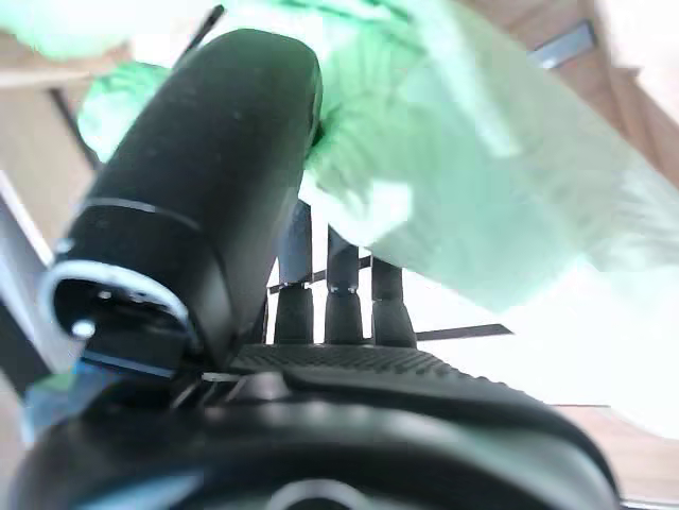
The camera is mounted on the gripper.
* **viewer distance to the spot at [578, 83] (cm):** 15
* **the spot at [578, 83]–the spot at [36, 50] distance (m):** 0.37
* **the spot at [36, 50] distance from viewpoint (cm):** 25
